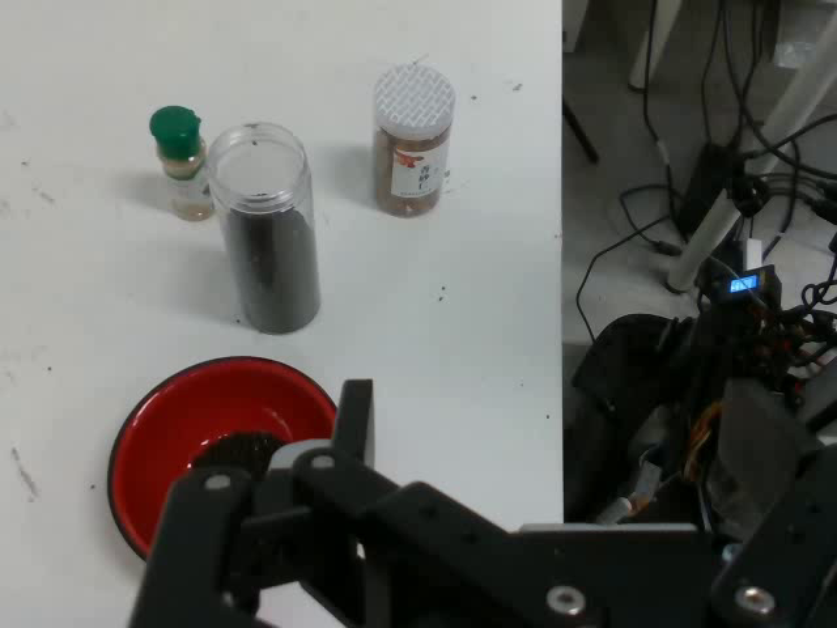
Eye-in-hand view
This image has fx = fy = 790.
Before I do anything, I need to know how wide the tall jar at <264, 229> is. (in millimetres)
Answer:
About 60mm
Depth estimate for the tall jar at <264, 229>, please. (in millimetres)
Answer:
About 511mm
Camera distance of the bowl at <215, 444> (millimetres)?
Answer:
About 579mm
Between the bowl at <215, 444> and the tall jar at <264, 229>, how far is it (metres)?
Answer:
About 0.172m
